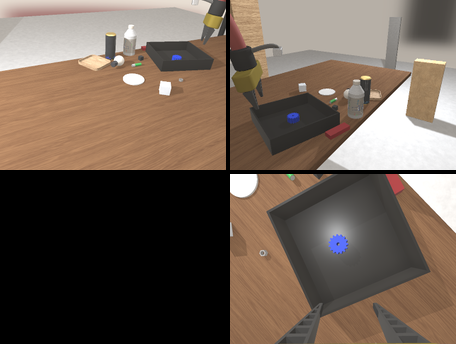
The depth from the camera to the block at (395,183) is 24.1 cm.
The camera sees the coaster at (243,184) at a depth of 28.7 cm.
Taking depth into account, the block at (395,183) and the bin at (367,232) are 12.4 cm apart.
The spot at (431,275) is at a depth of 25.7 cm.
